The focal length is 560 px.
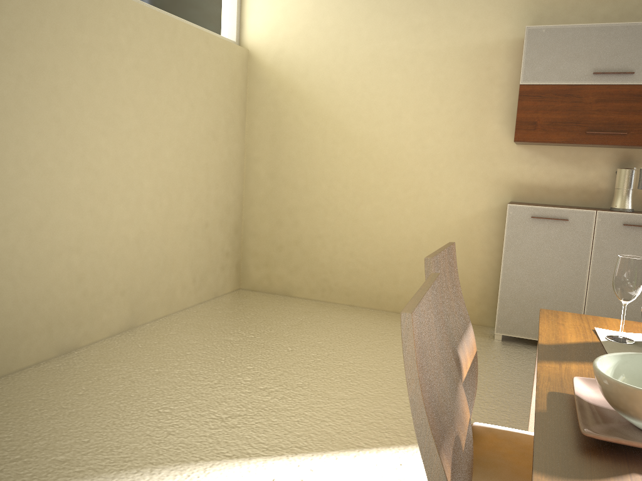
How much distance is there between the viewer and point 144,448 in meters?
2.34

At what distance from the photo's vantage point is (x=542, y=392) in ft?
3.75

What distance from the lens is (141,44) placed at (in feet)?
12.2

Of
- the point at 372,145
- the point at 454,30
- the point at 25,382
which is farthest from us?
the point at 372,145

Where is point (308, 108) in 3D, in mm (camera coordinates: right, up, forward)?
(-112, 1150, 4844)

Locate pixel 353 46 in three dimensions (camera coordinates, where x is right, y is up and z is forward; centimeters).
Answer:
(27, 162, 463)

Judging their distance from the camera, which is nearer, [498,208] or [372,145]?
[498,208]

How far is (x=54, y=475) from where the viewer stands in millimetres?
2115

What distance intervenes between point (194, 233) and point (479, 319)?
2.41 m

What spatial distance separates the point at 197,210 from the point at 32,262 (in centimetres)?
160

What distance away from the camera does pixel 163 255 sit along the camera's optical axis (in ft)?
13.7

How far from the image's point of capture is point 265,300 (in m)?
4.91

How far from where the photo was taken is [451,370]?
1.11 metres

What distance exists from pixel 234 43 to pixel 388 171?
1.81 metres

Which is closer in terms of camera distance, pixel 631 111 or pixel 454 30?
pixel 631 111

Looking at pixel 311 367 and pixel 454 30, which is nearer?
pixel 311 367

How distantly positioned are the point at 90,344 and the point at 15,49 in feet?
5.88

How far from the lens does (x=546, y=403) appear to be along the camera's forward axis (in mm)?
1087

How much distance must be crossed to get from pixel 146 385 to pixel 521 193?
3014mm

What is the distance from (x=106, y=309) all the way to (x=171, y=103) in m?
1.55

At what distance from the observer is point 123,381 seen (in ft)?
9.88

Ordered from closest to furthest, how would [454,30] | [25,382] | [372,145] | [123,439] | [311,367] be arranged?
[123,439] < [25,382] < [311,367] < [454,30] < [372,145]

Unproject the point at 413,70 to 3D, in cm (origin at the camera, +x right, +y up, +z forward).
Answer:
(74, 137, 447)
